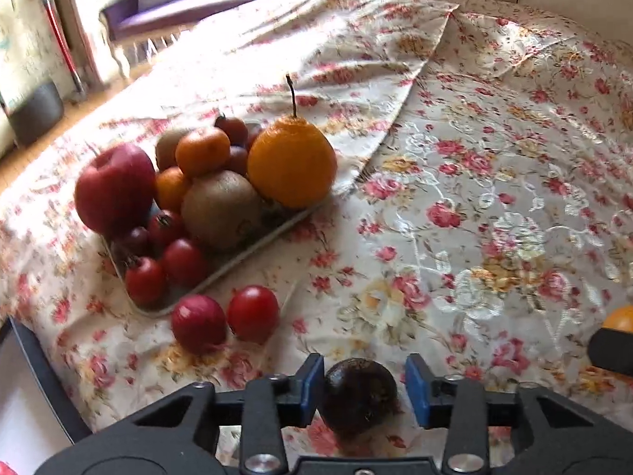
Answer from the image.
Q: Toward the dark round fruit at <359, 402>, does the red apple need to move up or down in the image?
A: Down
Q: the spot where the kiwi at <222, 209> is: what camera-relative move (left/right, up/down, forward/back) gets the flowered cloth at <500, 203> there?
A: Left 20.2 cm, then down 1.4 cm, then back 4.2 cm
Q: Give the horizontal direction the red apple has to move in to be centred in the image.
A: Right
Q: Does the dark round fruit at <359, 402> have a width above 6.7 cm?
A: No
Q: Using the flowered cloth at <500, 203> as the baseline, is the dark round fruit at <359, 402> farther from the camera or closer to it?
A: Closer
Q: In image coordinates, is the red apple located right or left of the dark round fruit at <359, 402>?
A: Left
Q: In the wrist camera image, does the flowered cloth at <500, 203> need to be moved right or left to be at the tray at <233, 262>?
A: Left
